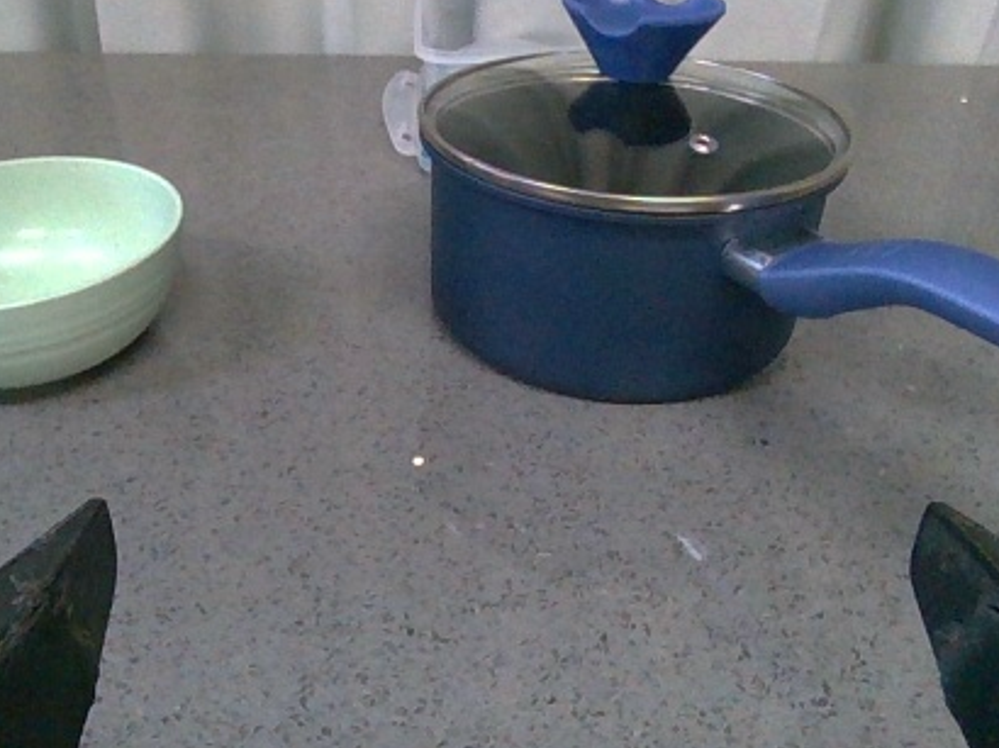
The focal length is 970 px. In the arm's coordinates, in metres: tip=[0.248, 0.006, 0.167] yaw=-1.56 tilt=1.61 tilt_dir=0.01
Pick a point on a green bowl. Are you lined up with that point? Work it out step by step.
Green bowl: at (15, 271)
Going straight down, the gripper lands: below the picture
Error right in the picture ≈ -0.194 m
Error up in the picture ≈ 0.320 m
Picture right, in the arm's axes = (cos(yaw), sin(yaw)) = (cos(-1.56), sin(-1.56)) = (0.011, -1.000)
Picture up, in the arm's axes = (-sin(yaw), cos(yaw)) = (1.000, 0.011)
Move = error right × picture right + error up × picture up = -0.194 × (0.011, -1.000) + 0.320 × (1.000, 0.011) = (0.318, 0.198) m
Goal = tip + move = (0.248, 0.006) + (0.318, 0.198) = (0.566, 0.204) m
Distance to move = √(0.318² + 0.198²) = 0.375 m
Lined up (within 0.02 m)? 0.375 ≥ 0.02, so no
